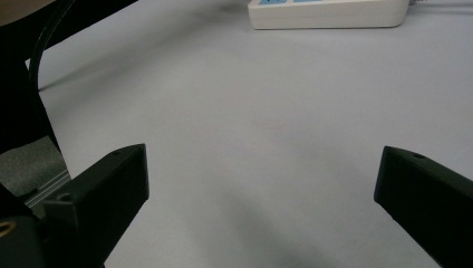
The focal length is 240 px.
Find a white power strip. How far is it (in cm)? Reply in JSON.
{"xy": [274, 13], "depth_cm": 27.8}
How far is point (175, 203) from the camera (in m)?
0.18
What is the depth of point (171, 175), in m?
0.20
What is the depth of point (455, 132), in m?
0.16
